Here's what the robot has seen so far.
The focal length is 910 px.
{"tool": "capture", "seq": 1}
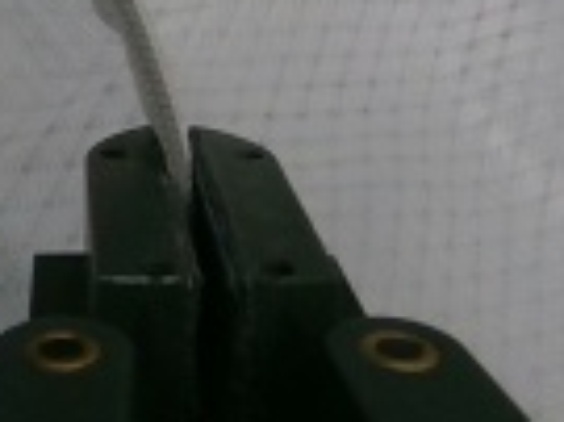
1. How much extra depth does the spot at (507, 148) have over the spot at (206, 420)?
9.8 cm
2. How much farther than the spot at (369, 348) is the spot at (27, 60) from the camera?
7.0 cm
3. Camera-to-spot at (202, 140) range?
10.9 cm
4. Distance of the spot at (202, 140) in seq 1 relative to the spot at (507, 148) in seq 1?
9.2 cm
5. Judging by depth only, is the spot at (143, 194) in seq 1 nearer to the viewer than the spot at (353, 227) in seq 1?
Yep
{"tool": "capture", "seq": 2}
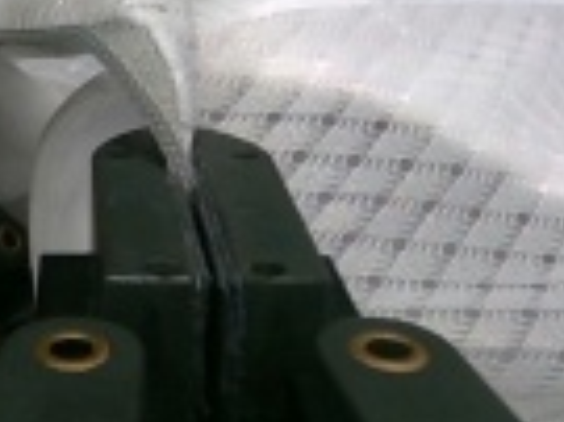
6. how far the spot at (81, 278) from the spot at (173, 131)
2.7 cm
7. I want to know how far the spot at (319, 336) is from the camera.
9.0 cm
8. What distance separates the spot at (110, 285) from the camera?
9.4 cm
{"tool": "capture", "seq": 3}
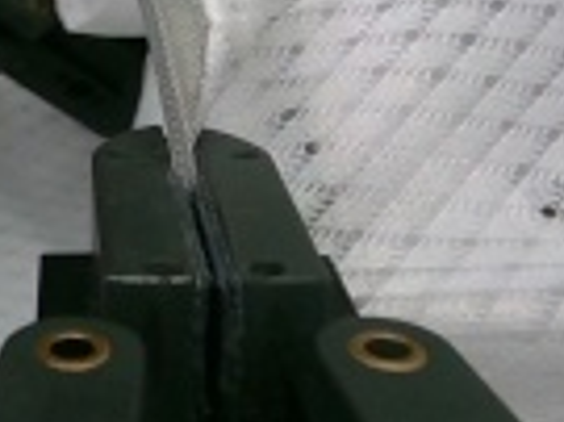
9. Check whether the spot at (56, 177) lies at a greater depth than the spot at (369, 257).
Yep
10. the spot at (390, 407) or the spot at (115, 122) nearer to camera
The spot at (390, 407)
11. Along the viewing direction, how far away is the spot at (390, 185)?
17.7 cm
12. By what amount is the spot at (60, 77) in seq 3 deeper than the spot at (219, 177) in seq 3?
8.6 cm
